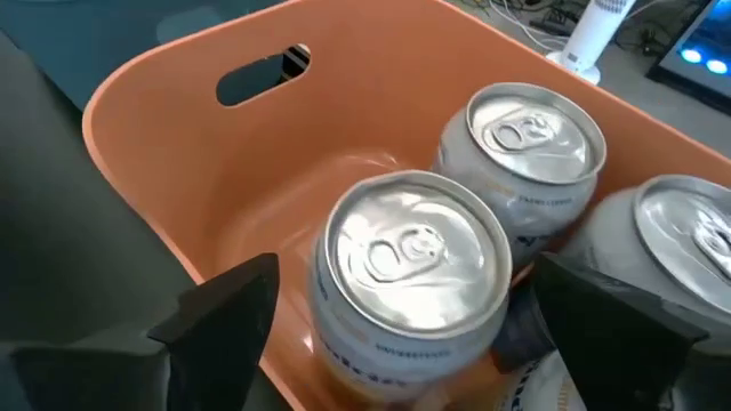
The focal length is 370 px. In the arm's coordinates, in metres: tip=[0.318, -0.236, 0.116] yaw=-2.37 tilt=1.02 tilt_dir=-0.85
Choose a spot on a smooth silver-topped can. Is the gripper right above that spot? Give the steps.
Smooth silver-topped can: pixel (411, 268)
Spot straight below the gripper: (406, 270)
Gap right in the picture: about -0.001 m
Gap up in the picture: about -0.004 m
Picture right, in the arm's axes = (cos(yaw), sin(yaw)) = (cos(-2.37), sin(-2.37)) = (-0.717, -0.697)
Picture up, in the arm's axes = (-sin(yaw), cos(yaw)) = (0.697, -0.717)
Move = gap right * picture right + gap up * picture up = -0.001 * (-0.717, -0.697) + (-0.004) * (0.697, -0.717) = (-0.002, 0.004) m
Goal = tip + move = (0.318, -0.236) + (-0.002, 0.004) = (0.316, -0.232) m
Distance to move = sqrt((-0.002)^2 + 0.004^2) = 0.004 m
Lined up (within 0.02 m)? 0.004 < 0.02, so yes
